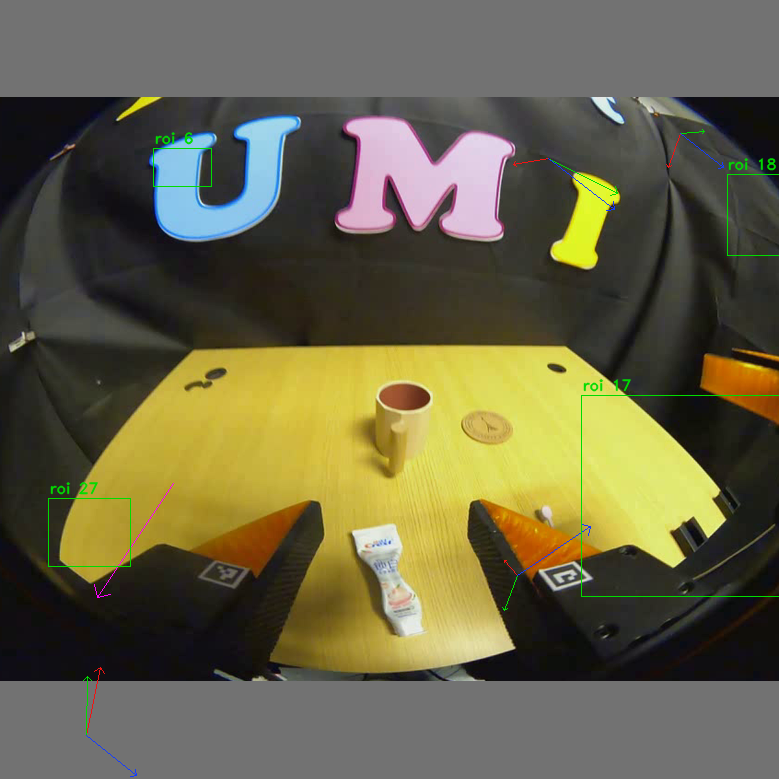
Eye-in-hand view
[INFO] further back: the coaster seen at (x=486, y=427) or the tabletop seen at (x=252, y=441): the coaster
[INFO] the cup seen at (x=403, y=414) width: 69 mm
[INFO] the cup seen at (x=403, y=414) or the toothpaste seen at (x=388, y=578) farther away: the cup
